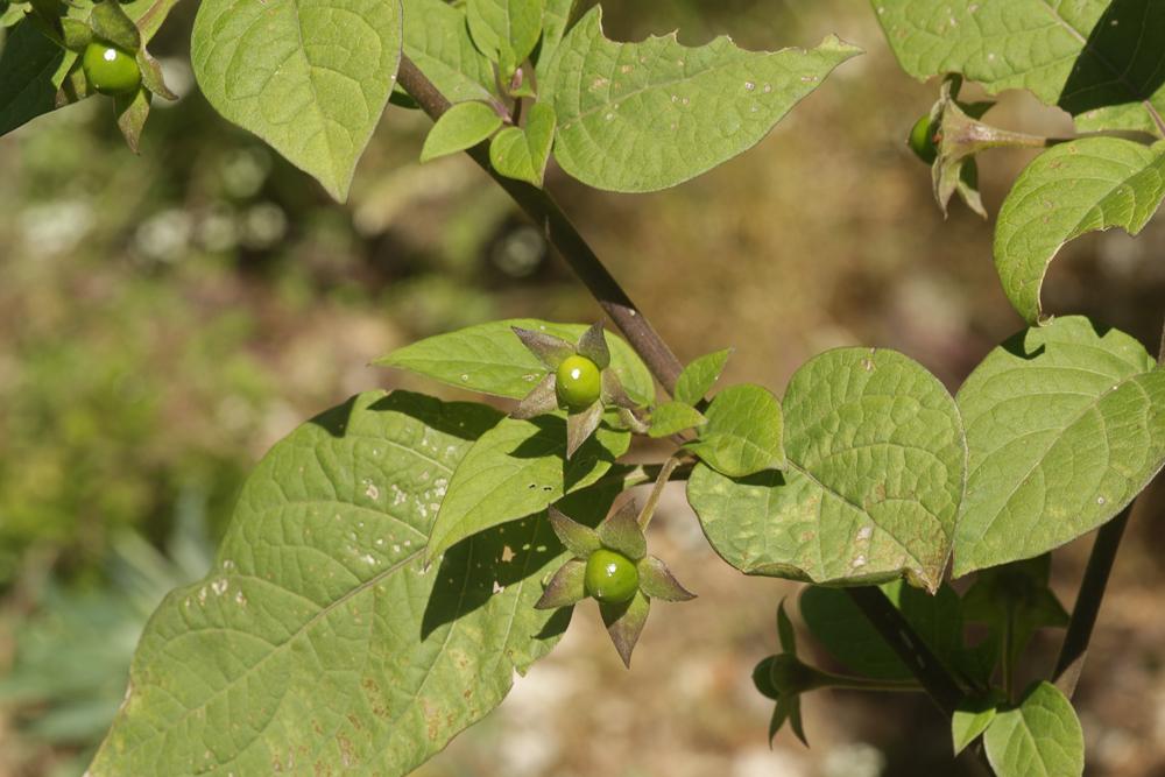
Question: From this vantage point, how far off is the green sepal near (626, 623) in cm?
Answer: 34.4 cm.

Question: What is the distance between the camera and the thin branch near (672, 369) in cm?
Answer: 38.0 cm.

Question: Give the depth of the star-shaped calyx near (611, 574) relative to the camera. Give it in cm.
Answer: 33.9 cm.

Question: Are the camera and the point at (1004, 523) more than 48 cm apart?
Answer: No.

Question: What's the length of the vector from the thin branch near (672, 369) to the point at (1004, 523) in cm?
Answer: 7.8 cm.

Question: Estimate the distance from the camera to the point at (576, 136). Give it in cm.
Answer: 36.0 cm.

Question: Work out how far the point at (426, 627) is from the green sepal near (626, 623). Give it in cm.
Answer: 5.8 cm.

Question: What distance separates the point at (661, 366) from the camera in cm?
Answer: 37.9 cm.

